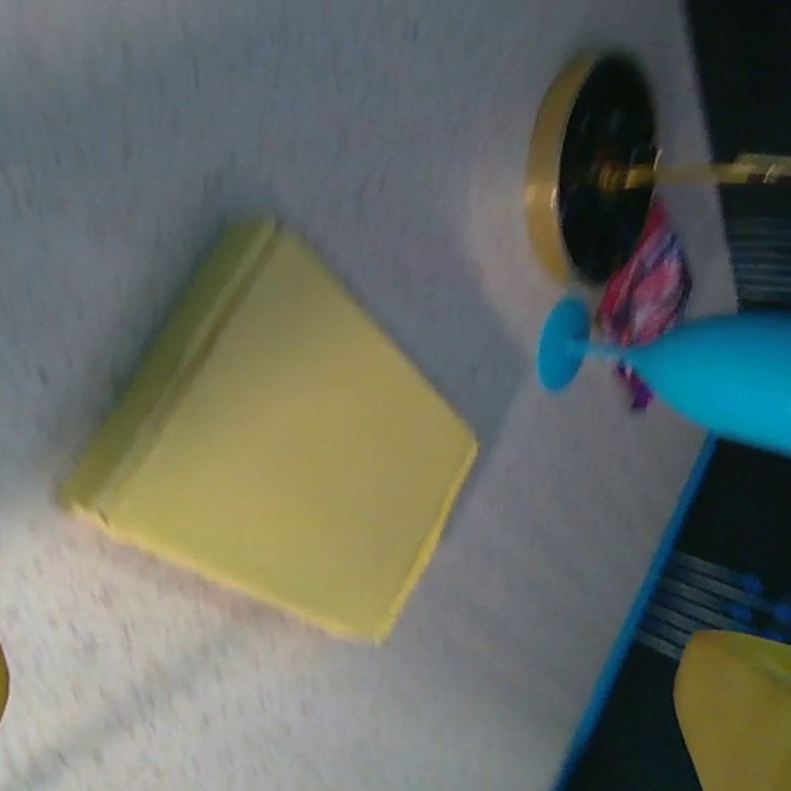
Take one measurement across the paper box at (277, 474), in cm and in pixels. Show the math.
True size ≈ 13.5 cm
Endpoints: (213, 579), (373, 320)
Apparent size = √((373 − 213)² + (579 − 320)²) = 304 px
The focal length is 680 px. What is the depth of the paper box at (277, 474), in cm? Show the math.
Depth = focal length × true size ÷ apparent size = 680 × 13.5 ÷ 304 = 30.2 cm
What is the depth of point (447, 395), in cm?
42.5
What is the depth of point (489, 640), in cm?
54.2
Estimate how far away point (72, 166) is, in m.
0.237
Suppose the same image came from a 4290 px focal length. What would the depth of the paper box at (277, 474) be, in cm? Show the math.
Depth = focal length × true size ÷ apparent size = 4290 × 13.5 ÷ 304 = 190.5 cm
